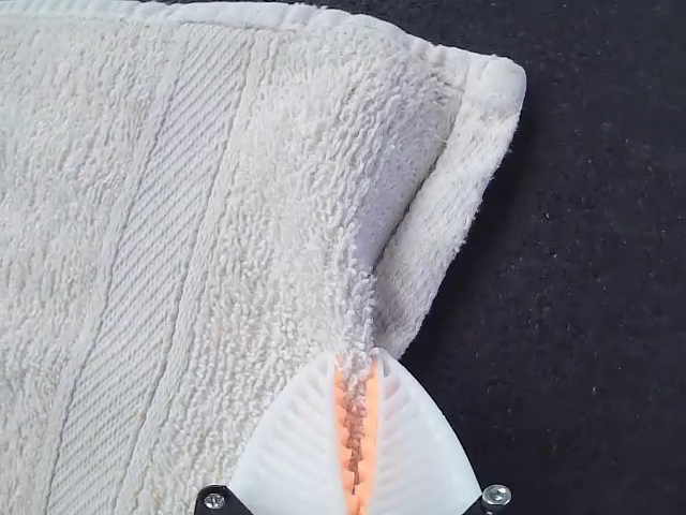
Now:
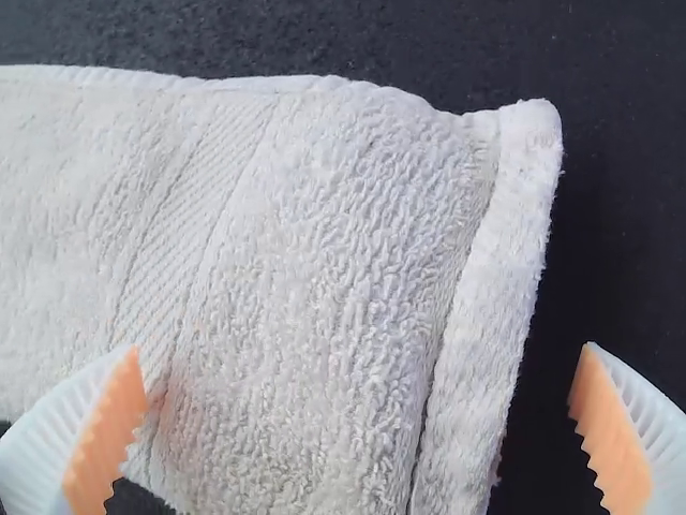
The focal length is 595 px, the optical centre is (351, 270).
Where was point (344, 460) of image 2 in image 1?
out of view
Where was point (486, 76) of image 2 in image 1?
out of view
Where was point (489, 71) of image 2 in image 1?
out of view
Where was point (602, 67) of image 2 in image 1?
out of view
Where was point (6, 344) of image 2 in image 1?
out of view
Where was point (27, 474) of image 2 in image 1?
out of view
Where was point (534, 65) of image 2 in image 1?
out of view
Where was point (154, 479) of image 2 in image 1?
out of view
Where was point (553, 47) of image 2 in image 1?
out of view
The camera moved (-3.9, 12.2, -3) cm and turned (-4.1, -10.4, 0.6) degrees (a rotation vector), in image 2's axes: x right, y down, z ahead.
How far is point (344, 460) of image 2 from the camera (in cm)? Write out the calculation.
Match in image 1: out of view, so can't triangulate
Estimated depth ≈ 11.0 cm
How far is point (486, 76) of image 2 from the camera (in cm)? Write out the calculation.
Match in image 1: out of view, so can't triangulate
Estimated depth ≈ 14.7 cm
